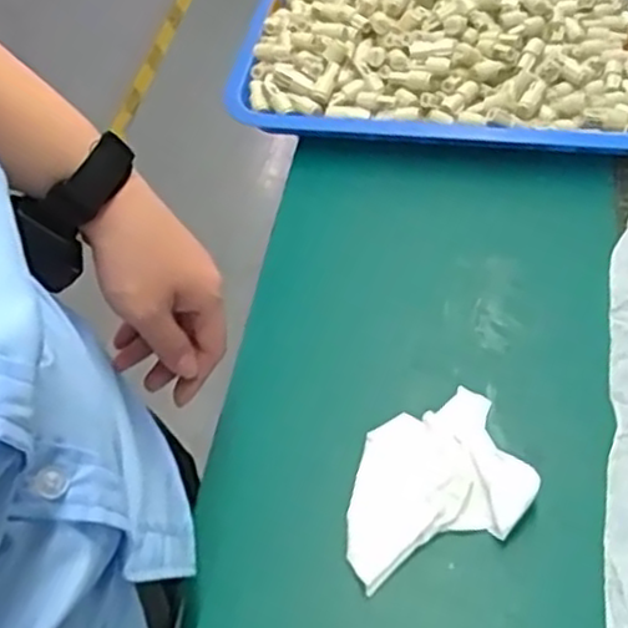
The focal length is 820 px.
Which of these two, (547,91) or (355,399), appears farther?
(547,91)

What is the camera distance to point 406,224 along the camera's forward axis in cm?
72.6

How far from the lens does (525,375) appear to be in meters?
0.627

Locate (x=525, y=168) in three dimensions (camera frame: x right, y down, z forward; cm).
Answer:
(20.2, -13.8, 75.8)

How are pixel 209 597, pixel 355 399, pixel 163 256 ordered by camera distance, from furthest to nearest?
pixel 355 399, pixel 209 597, pixel 163 256

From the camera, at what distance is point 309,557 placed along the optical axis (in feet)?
1.897

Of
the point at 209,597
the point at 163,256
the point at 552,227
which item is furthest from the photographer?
the point at 552,227

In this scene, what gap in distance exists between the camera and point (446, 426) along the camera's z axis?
610 millimetres

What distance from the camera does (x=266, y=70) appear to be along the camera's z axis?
816mm

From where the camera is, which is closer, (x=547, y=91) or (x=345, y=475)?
(x=345, y=475)

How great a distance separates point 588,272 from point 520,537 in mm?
232

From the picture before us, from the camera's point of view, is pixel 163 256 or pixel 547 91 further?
pixel 547 91

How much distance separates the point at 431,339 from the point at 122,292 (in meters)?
0.272

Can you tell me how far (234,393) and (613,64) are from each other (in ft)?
1.619

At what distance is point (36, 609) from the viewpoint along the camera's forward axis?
0.313 metres

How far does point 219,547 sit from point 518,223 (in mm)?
365

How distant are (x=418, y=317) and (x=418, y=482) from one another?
0.146 metres

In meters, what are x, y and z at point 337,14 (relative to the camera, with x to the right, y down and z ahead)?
(0.025, -0.320, 0.844)

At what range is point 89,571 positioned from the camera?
329mm

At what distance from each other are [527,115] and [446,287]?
20.2 centimetres

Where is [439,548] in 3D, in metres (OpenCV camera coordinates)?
(0.086, 0.156, 0.571)

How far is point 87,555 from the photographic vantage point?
1.072ft

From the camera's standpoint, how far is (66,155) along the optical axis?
1.484 feet
